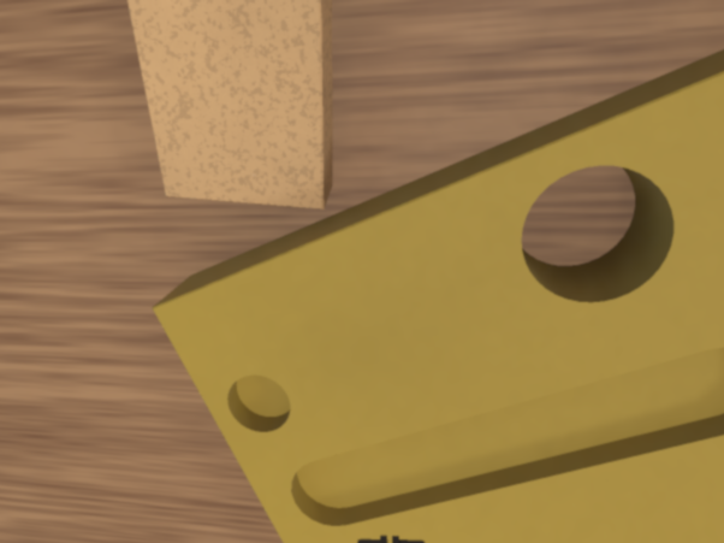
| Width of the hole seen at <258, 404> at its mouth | 2.1cm |
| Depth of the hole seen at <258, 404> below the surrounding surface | 0.9cm |
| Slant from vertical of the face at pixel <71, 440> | 90° |
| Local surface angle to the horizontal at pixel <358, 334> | 0° |
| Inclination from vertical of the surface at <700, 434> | 1° |
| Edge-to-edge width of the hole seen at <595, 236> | 3.6cm |
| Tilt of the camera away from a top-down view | 20° |
